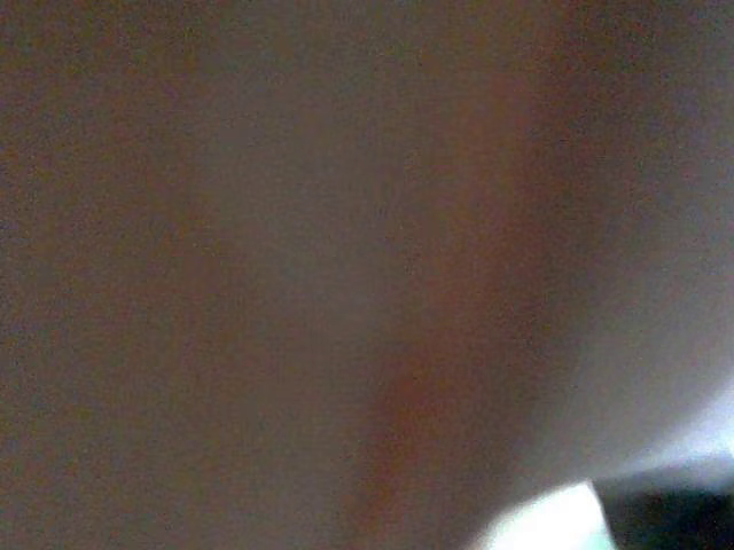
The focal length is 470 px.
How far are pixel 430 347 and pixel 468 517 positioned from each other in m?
0.03

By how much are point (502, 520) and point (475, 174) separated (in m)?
0.07

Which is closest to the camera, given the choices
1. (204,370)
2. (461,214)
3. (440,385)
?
(440,385)

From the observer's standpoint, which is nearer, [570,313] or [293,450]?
[570,313]

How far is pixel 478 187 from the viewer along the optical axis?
0.10 m

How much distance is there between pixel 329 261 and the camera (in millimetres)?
97

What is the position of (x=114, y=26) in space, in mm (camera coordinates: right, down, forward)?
(-45, -43, 82)

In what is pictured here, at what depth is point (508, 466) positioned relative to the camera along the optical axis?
0.08m

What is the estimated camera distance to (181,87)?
3.38 inches

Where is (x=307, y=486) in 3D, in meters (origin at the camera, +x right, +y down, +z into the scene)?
(-0.014, 0.048, 0.105)

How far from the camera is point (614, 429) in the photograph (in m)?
0.08

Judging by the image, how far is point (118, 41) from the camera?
0.08m

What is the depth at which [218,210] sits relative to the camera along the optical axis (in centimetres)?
9.2

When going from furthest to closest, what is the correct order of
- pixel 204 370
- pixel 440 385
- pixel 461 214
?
1. pixel 204 370
2. pixel 461 214
3. pixel 440 385

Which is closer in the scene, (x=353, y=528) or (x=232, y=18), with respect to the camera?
(x=232, y=18)

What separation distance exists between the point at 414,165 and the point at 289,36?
34 mm

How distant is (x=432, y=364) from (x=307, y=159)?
47 millimetres

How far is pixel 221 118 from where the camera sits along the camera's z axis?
8.8 cm

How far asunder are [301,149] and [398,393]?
5.0cm

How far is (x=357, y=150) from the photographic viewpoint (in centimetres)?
9.3

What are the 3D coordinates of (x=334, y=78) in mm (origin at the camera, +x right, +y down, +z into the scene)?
(-7, -37, 89)

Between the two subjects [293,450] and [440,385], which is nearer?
[440,385]

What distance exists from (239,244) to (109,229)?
2.4cm
